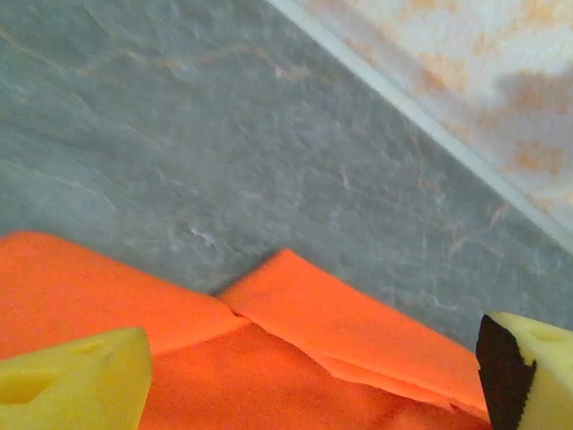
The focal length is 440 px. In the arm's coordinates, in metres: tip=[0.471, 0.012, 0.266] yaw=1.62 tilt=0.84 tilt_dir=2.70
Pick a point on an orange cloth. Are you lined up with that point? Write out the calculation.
Orange cloth: at (291, 357)
Where the gripper would land, going straight down: (162, 308)
Error right in the image: about 0.102 m
Error up in the image: about -0.038 m
Image right, in the arm's axes = (cos(yaw), sin(yaw)) = (cos(1.62), sin(1.62)) = (-0.049, 0.999)
Image up, in the arm's axes = (-sin(yaw), cos(yaw)) = (-0.999, -0.049)
Move = error right * image right + error up * image up = 0.102 * (-0.049, 0.999) + (-0.038) * (-0.999, -0.049) = (0.033, 0.104) m
New position = tip + move = (0.471, 0.012) + (0.033, 0.104) = (0.504, 0.116) m
Distance to move = sqrt(0.033^2 + 0.104^2) = 0.109 m
Lined up (within 0.02 m)? 0.109 >= 0.02, so no
